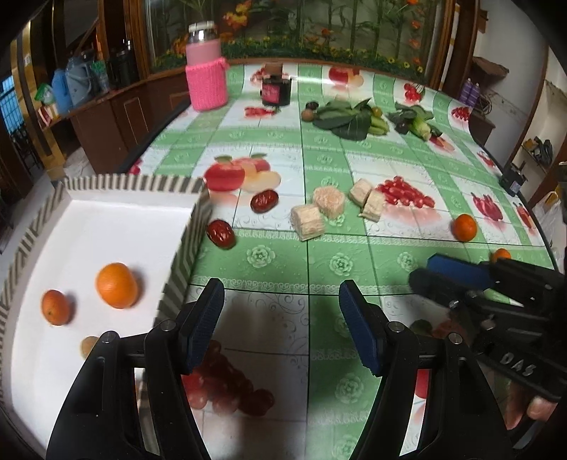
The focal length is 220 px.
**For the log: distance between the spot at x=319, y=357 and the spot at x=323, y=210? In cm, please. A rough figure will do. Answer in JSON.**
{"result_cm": 13}

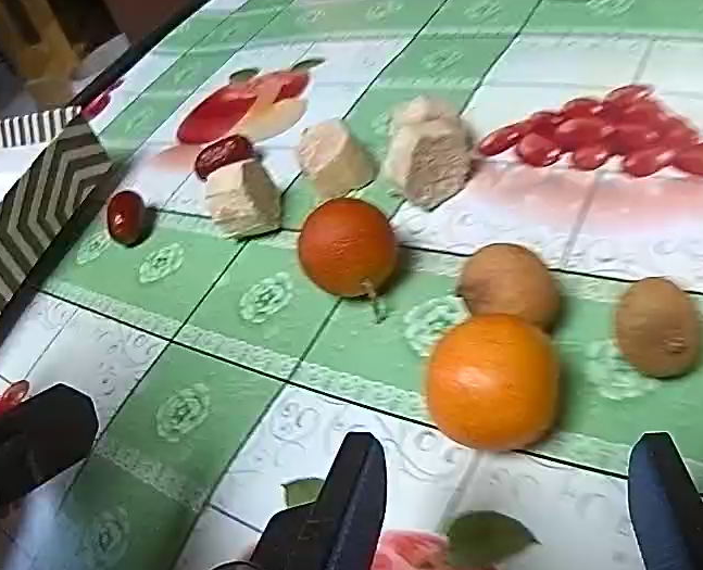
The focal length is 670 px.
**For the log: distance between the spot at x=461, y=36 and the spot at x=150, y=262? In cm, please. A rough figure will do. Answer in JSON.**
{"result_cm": 19}

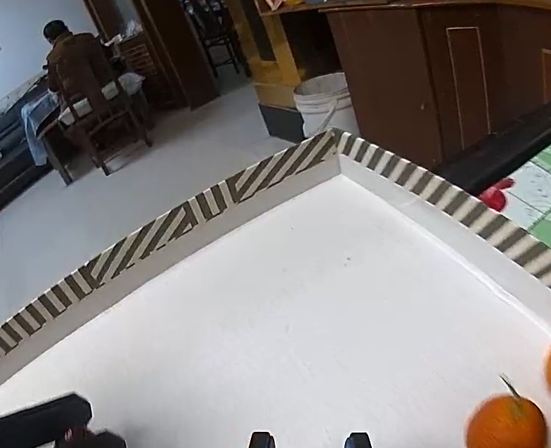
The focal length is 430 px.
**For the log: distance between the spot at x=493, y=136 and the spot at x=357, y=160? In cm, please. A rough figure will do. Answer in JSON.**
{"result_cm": 15}

